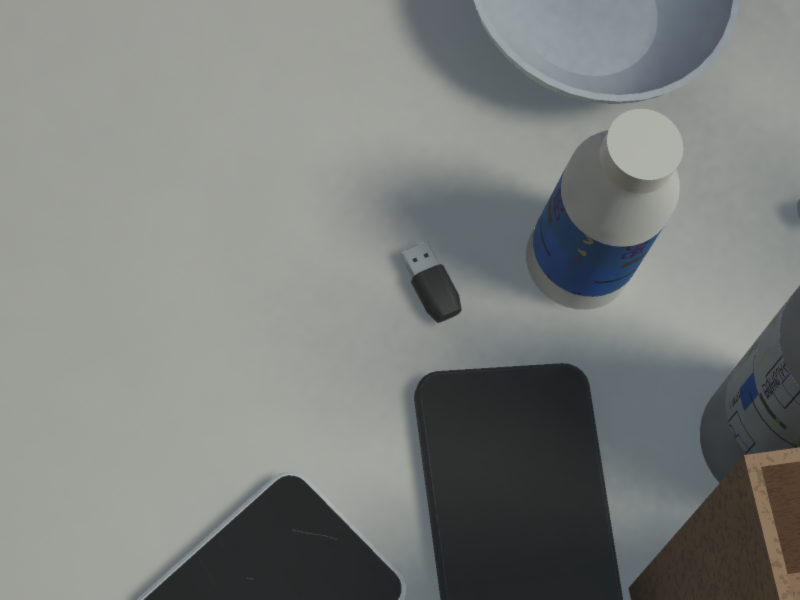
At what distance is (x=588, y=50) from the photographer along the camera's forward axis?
118.7 centimetres

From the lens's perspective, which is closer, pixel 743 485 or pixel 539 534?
pixel 743 485

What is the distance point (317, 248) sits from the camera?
1137 millimetres

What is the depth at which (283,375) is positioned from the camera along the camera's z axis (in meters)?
1.114

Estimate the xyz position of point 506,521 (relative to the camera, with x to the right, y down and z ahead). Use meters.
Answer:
(0.043, 0.089, 1.097)

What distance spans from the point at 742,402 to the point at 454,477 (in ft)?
0.392

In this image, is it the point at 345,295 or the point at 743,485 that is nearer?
the point at 743,485

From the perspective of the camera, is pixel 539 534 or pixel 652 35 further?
pixel 652 35

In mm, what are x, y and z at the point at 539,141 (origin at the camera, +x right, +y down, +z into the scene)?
(60, -68, 1172)

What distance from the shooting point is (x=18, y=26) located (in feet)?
3.780

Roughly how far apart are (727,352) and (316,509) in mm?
192

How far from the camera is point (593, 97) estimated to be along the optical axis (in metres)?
1.141

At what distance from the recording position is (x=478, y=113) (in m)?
1.172

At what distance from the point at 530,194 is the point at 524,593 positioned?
0.178 metres

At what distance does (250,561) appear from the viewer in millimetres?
1074

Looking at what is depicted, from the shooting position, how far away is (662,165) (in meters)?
1.046

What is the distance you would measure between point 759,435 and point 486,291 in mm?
138
